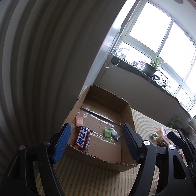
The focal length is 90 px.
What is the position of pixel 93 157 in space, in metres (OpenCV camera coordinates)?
(-0.007, 0.091, 0.122)

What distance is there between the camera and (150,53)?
4.235 ft

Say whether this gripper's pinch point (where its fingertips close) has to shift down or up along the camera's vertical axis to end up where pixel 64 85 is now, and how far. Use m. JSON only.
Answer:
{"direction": "up", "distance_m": 0.070}

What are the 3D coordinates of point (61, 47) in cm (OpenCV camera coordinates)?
(-8.4, -11.9, 18.0)

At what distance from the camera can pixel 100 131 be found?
0.832ft

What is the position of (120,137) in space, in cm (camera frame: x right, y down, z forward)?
(7.1, 12.1, 26.4)

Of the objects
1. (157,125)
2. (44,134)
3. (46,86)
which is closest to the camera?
(46,86)

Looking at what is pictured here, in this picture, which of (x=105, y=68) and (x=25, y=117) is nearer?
(x=25, y=117)

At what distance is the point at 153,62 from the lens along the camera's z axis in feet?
2.670

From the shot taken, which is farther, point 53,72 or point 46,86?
point 46,86

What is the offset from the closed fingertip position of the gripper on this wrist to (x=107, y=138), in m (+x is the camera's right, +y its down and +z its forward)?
(0.028, 0.075, 0.111)

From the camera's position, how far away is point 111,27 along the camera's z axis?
15.4 centimetres

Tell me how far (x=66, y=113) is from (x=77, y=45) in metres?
0.193

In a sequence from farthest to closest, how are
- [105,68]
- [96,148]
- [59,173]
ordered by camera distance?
[105,68] → [96,148] → [59,173]

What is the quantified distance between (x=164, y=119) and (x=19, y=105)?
1.327 metres

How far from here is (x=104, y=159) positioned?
0.183m

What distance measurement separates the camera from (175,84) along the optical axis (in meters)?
1.438

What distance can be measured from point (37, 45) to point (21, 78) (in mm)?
87

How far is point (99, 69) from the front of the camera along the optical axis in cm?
61.3

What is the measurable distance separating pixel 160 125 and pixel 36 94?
2.259 feet

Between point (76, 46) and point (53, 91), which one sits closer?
point (76, 46)

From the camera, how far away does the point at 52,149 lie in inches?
2.56

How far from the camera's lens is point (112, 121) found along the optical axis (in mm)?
315

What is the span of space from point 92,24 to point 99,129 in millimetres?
267

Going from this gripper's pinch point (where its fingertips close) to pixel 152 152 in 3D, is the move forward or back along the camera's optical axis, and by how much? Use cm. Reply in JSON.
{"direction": "back", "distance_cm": 7.2}

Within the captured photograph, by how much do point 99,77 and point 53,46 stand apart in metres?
0.691

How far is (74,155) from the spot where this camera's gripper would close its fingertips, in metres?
0.083
